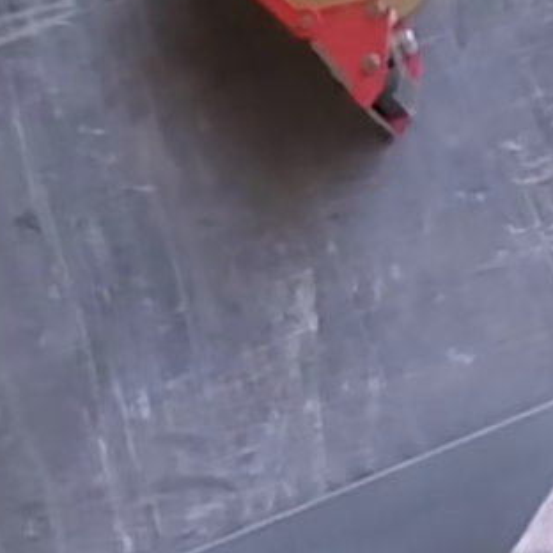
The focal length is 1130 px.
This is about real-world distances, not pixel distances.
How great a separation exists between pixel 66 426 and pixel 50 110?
152 millimetres

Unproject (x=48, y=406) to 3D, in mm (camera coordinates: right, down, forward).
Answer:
(-108, 63, 554)

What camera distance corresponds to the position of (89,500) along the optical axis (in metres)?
0.55

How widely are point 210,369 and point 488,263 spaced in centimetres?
13.8

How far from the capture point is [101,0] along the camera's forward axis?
56.3 cm

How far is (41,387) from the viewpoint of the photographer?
0.56m

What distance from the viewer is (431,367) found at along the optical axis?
1.659ft

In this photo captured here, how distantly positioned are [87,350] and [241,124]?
0.13 m

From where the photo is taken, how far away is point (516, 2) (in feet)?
1.66

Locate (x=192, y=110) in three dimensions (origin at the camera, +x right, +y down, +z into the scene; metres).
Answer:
(-0.039, -0.078, 0.543)

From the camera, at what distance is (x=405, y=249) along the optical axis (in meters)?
0.51

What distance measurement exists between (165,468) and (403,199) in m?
0.17

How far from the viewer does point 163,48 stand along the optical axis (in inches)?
21.64

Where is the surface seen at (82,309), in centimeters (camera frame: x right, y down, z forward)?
(-9.2, 1.6, 55.5)

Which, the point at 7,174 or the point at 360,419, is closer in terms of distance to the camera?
the point at 360,419

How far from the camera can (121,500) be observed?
540mm

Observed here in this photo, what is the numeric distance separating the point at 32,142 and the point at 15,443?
5.73 inches

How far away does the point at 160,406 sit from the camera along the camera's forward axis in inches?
21.18

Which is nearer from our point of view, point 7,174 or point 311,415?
point 311,415

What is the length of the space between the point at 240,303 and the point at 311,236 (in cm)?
4.6
